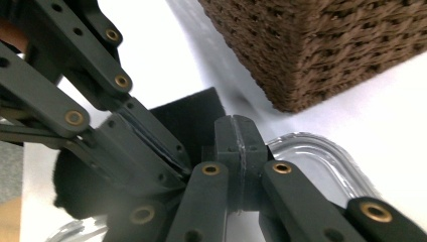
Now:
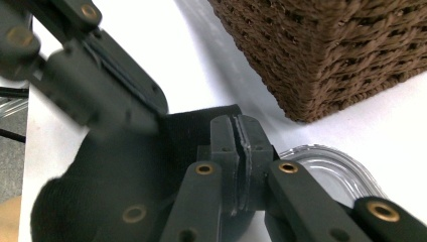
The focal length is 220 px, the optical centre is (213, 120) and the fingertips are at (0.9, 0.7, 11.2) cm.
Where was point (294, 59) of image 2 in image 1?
[277, 52]
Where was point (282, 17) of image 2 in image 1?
[265, 13]
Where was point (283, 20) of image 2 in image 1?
[266, 16]
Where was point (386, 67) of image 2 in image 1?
[363, 58]
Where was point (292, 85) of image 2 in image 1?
[277, 76]
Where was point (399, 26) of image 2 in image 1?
[369, 20]
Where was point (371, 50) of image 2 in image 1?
[345, 42]
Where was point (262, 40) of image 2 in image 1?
[249, 37]
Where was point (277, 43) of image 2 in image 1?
[262, 38]
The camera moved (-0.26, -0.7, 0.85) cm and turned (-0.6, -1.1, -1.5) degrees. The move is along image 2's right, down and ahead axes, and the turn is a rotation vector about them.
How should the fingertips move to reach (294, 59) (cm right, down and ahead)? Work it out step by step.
Match in image 1: (277, 52)
Lens distortion: small
Without the rotation = (277, 52) rotated by (0.6, 1.1, 1.5) degrees = (284, 51)
Shift in x = 284 - 294 = -10 px
Pixels from centre = 284 - 213 = 71 px
Depth = (focal length × move right - pixels from centre × move ahead) / shift = (220 × (-0.26) - 71 × 0.85) / (-10) = (-57.2 - 60.35) / (-10) = -117.55 / (-10) = 11.8 cm
Right of the camera = (x - centre x) × depth / focal length = (294 - 213) × 11.8 / 220 = 4.3 cm
Down from the camera = (y - centre y) × depth / focal length = (59 - 120) × 11.8 / 220 = -3.3 cm
From the fingertips = (right, down, depth) - fingertips = (4.3, -3.3, 11.8) - (0.9, 0.7, 11.2) = (3.4, -4.0, 0.6) cm
Between the fingers? no
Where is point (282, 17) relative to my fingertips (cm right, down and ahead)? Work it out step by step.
Match in image 1: (265, 13)
Lens distortion: small
Without the rotation = (265, 13) rotated by (0.6, 1.1, 1.5) degrees = (273, 11)
Shift in x = 273 - 282 = -9 px, too small to triangulate
Depth by eye ≈ 10.8 cm
Right of the camera = (x - centre x) × depth / focal length = (282 - 213) × 10.8 / 220 = 3.4 cm
Down from the camera = (y - centre y) × depth / focal length = (17 - 120) × 10.8 / 220 = -5.1 cm
From the fingertips = (right, down, depth) - fingertips = (3.4, -5.1, 10.8) - (0.9, 0.7, 11.2) = (2.5, -5.8, -0.4) cm
Between the fingers? no
